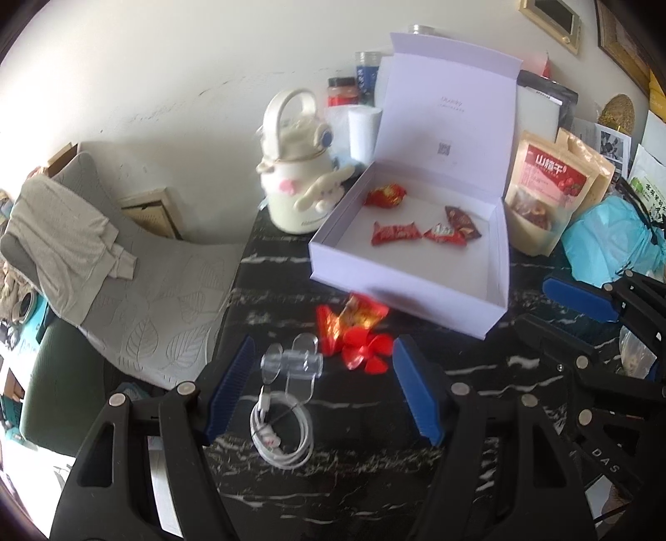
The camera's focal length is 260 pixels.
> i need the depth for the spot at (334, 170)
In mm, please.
314 millimetres
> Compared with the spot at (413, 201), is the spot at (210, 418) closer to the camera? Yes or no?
yes
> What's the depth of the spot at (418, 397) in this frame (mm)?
80 millimetres
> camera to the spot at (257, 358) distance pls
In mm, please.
254 millimetres
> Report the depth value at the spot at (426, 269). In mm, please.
312 millimetres
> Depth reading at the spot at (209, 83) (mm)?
476 millimetres
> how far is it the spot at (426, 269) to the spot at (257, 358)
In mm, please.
231 millimetres
